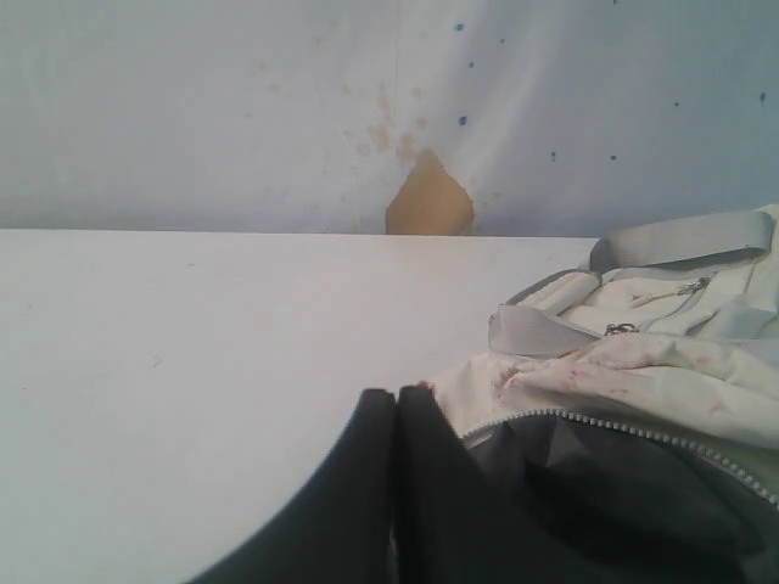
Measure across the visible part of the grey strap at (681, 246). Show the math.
Real span: about 4.5 cm
Opposite edges: (678, 219), (685, 268)
Apparent span = sqrt((685 - 678)^2 + (268 - 219)^2) = 49 px
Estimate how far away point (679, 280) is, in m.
0.53
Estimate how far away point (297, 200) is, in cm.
80.2
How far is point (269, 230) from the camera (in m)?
0.82
